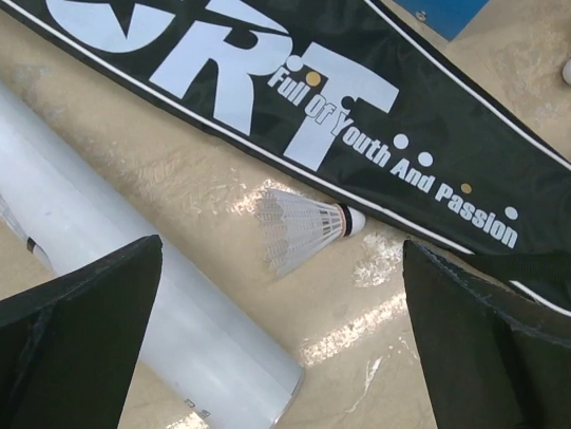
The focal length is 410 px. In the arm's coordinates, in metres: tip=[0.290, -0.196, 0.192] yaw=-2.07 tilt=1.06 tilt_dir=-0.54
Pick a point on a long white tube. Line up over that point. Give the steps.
Long white tube: at (204, 347)
Going straight down, the gripper lands at: (271, 259)
Gap right in the image: about -0.040 m
Gap up in the image: about -0.052 m
Image right, in the arm's axes = (cos(yaw), sin(yaw)) = (cos(-2.07), sin(-2.07)) = (-0.479, -0.878)
Image up, in the arm's axes = (-sin(yaw), cos(yaw)) = (0.878, -0.479)
Move = gap right * image right + gap up * image up = -0.040 * (-0.479, -0.878) + (-0.052) * (0.878, -0.479) = (-0.026, 0.060) m
Target = tip + move = (0.290, -0.196) + (-0.026, 0.060) = (0.264, -0.136) m
Length of the move = sqrt((-0.026)^2 + 0.060^2) = 0.065 m
Lined up to begin with (within 0.02 m)? 0.065 >= 0.02, so no
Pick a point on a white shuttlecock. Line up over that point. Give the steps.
White shuttlecock: at (300, 225)
Going straight down, the gripper lands at: (271, 259)
Gap right in the image: about 0.018 m
Gap up in the image: about 0.021 m
Image right, in the arm's axes = (cos(yaw), sin(yaw)) = (cos(-2.07), sin(-2.07)) = (-0.479, -0.878)
Image up, in the arm's axes = (-sin(yaw), cos(yaw)) = (0.878, -0.479)
Move = gap right * image right + gap up * image up = 0.018 * (-0.479, -0.878) + 0.021 * (0.878, -0.479) = (0.010, -0.026) m
Target = tip + move = (0.290, -0.196) + (0.010, -0.026) = (0.300, -0.222) m
Length of the move = sqrt(0.010^2 + (-0.026)^2) = 0.028 m
Lined up to begin with (within 0.02 m)? 0.028 >= 0.02, so no
